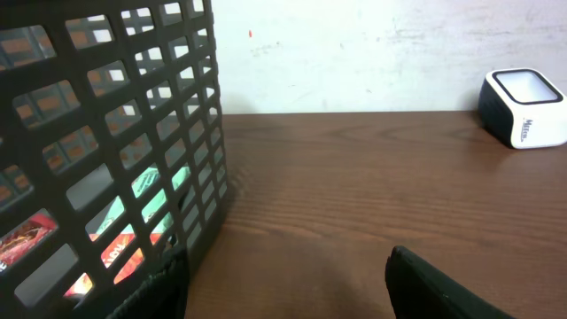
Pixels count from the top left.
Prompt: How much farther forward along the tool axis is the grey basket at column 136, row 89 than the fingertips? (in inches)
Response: 4.1

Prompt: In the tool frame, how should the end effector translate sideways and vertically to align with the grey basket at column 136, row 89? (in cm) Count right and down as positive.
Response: -8.9, -3.4

